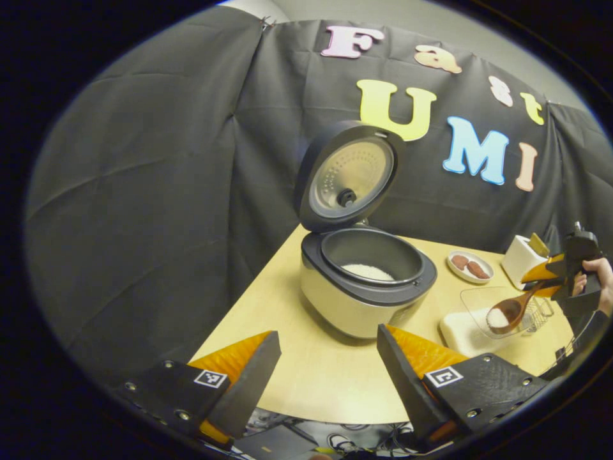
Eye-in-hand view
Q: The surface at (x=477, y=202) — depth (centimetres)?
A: It's roughly 70.0 centimetres from the lens.
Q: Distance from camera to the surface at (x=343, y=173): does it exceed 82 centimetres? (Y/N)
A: N
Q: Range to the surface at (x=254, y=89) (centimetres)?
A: Its depth is about 71.9 centimetres.
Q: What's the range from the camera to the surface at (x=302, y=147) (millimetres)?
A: Somewhere near 828 millimetres.
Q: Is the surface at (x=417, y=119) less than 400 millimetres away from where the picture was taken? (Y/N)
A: N
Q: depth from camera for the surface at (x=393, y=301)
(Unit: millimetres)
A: About 269 millimetres.
